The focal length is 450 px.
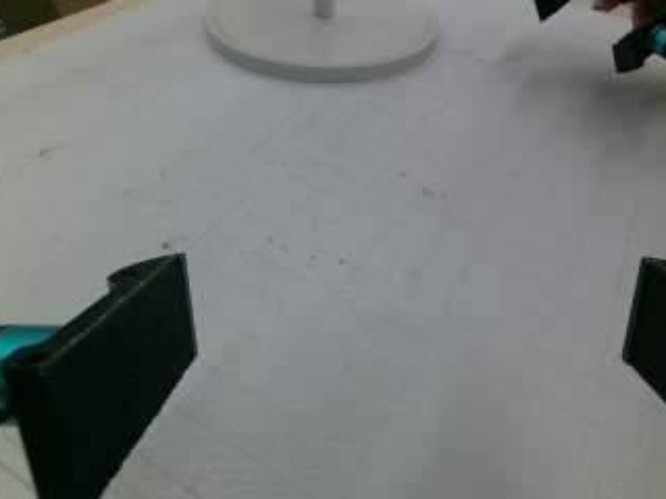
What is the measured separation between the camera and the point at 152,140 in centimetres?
29.5

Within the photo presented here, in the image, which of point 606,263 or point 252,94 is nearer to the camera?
point 606,263

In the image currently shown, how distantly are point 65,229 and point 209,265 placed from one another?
0.263 ft

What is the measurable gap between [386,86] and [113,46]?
0.226m

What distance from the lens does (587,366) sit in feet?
0.625

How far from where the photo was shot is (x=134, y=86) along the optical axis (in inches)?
13.39

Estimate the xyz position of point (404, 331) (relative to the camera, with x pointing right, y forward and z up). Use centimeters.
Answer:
(3.3, 20.2, -3.7)

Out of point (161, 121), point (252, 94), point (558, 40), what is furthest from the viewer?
point (558, 40)

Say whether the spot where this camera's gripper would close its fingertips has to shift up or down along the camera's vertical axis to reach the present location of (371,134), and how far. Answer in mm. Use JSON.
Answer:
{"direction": "up", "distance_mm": 86}

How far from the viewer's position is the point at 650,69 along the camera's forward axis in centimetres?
38.6

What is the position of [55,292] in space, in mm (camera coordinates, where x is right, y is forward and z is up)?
(-126, 215, -20)

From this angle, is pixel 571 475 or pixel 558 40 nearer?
pixel 571 475

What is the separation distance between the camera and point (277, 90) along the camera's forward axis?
0.340 metres

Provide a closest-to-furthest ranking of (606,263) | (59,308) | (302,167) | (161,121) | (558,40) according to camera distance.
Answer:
1. (59,308)
2. (606,263)
3. (302,167)
4. (161,121)
5. (558,40)

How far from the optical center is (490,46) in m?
0.404

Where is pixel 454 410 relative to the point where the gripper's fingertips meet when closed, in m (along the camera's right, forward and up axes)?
(0.031, 0.065, -0.057)

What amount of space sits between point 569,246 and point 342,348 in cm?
14.0

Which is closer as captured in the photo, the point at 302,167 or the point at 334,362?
the point at 334,362

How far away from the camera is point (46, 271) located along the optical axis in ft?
0.733

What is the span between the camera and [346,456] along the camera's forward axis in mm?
166

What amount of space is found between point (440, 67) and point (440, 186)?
0.513 feet

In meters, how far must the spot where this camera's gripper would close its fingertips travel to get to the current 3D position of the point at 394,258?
0.120

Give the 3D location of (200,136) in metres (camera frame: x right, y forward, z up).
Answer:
(-0.085, 0.300, 0.074)

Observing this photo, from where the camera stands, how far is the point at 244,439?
17.0 centimetres

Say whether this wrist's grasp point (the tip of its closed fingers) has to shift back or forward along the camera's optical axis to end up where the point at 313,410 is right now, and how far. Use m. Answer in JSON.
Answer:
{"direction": "forward", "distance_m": 0.065}

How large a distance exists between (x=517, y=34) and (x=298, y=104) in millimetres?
251

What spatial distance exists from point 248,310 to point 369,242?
0.072 meters
